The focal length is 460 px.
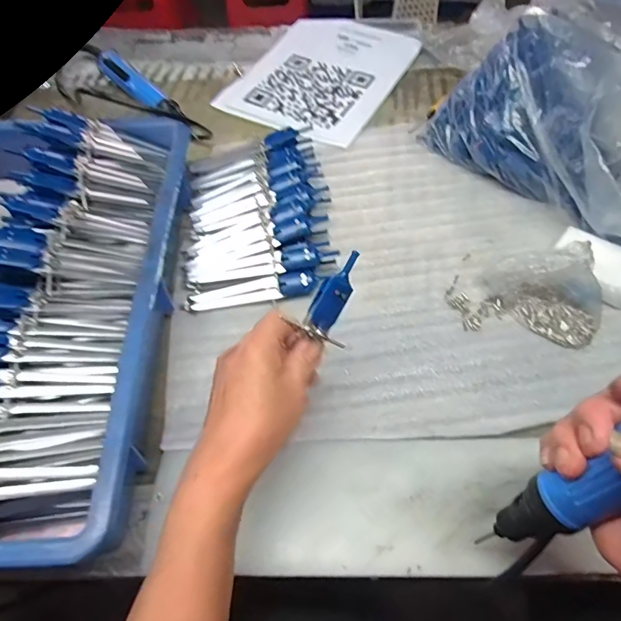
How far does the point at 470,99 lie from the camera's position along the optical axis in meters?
0.531

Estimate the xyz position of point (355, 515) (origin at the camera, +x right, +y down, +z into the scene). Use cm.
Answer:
(3.3, 15.0, 33.5)

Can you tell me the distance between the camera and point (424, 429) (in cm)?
36.8

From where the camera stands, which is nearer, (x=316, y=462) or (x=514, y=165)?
(x=316, y=462)

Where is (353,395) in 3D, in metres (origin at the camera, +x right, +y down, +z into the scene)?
(0.036, 0.072, 0.387)

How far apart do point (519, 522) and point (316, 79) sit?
2.092 feet

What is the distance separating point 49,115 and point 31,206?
132 mm

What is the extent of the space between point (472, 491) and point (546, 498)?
10.0 cm

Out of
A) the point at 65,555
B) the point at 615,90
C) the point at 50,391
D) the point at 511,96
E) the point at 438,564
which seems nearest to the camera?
the point at 65,555

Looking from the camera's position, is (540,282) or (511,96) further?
(511,96)

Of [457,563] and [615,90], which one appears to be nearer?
[457,563]

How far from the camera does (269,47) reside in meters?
0.734

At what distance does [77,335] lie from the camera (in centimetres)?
37.8

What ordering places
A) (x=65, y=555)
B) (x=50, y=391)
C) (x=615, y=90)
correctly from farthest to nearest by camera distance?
(x=615, y=90), (x=50, y=391), (x=65, y=555)

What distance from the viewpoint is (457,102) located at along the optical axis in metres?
0.549

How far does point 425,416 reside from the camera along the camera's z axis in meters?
0.376

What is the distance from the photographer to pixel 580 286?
41.4 centimetres

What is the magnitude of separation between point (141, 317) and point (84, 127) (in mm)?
258

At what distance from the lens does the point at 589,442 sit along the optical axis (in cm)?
22.4

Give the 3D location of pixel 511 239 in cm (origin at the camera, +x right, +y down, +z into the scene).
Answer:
(21.4, -7.6, 48.9)

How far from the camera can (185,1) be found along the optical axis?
6.839 ft

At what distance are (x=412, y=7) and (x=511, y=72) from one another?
83.3cm

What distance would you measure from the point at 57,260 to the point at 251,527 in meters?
0.270
